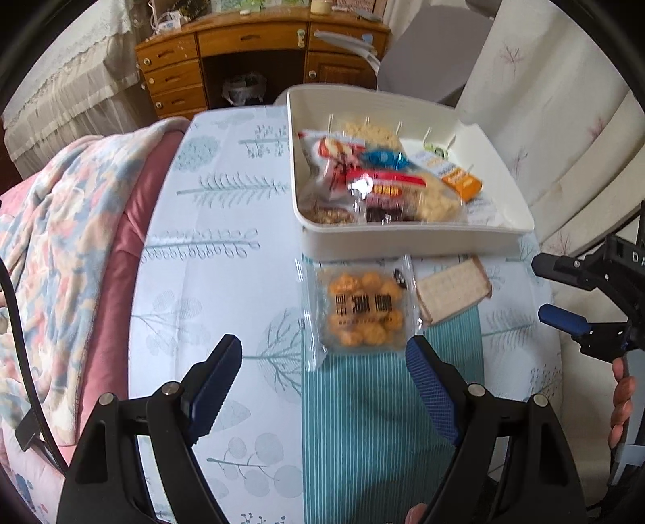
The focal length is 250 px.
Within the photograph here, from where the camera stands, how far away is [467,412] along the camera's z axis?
0.06 metres

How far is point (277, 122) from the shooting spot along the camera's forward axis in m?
0.36

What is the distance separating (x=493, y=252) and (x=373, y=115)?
279 millimetres

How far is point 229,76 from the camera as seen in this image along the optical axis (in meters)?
1.06

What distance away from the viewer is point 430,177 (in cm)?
25.7

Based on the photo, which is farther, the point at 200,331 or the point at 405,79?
the point at 405,79

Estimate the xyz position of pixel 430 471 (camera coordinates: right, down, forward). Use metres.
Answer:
(0.125, 0.228, 0.199)

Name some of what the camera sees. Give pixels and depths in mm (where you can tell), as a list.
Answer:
- white tree-print cloth [218, 242]: 272 mm
- red packet [343, 161]: 259 mm
- wooden desk [250, 53]
- orange packet [462, 184]: 272 mm
- floral quilt [53, 242]
- beige cracker pack [452, 290]: 259 mm

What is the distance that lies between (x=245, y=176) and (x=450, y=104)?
0.51m

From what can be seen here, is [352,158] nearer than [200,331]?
No

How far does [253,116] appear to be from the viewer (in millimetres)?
362

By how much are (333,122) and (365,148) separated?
0.07 metres

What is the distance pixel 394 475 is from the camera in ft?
0.65

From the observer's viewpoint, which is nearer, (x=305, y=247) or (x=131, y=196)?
(x=305, y=247)

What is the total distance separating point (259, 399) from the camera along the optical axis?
8.59 inches

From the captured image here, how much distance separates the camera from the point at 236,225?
283 mm

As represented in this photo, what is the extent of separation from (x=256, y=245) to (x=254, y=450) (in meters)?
0.22

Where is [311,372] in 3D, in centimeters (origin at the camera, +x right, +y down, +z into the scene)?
(-1.0, 9.8, 23.4)
